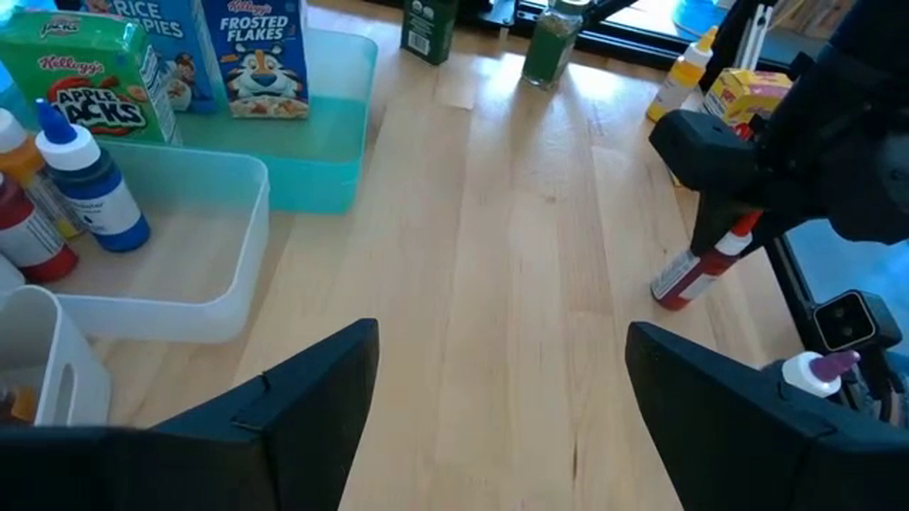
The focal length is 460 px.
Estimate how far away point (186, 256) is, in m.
0.35
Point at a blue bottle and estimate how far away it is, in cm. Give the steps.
Location: (83, 171)
Opposite edges: (37, 105), (138, 247)
Size in pixels = sqrt((138 - 37)^2 + (247 - 105)^2) = 174 px
True size ≈ 11.4 cm
Distance from the camera = focal length * true size / size in pixels = 460 * 11.4 / 174 = 30.1 cm
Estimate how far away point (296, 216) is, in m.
0.39
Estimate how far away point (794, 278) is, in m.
0.46
